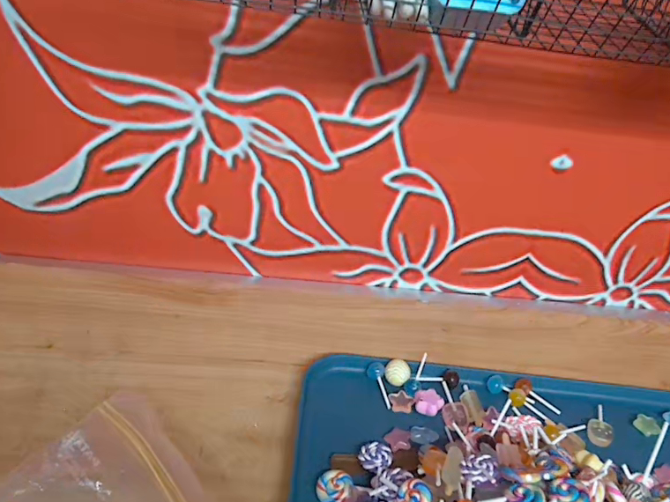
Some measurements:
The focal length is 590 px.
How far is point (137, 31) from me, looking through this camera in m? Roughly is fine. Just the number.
0.48

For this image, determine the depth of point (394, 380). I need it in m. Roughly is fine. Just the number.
0.48

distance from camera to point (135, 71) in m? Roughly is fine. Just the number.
0.50

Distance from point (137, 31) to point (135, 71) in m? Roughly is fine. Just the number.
0.03

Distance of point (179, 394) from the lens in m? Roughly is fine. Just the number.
0.46

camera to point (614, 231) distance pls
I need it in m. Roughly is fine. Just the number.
0.59

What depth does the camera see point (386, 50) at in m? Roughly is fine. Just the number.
0.50

